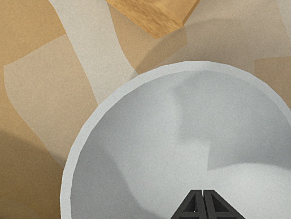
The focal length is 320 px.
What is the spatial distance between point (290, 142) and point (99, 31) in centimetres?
8.2

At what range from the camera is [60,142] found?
124mm

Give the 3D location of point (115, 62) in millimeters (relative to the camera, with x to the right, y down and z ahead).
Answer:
(-11, -18, 125)

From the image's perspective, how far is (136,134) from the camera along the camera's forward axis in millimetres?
124

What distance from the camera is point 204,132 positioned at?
13.0 cm

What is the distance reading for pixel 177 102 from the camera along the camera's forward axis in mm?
122

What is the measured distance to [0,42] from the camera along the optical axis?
0.12 meters

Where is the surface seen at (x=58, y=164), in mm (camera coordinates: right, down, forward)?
(-33, 21, 125)

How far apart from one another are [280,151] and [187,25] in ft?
0.20

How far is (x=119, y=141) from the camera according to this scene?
0.12m

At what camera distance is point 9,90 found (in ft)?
0.39

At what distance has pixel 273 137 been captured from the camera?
4.77 inches
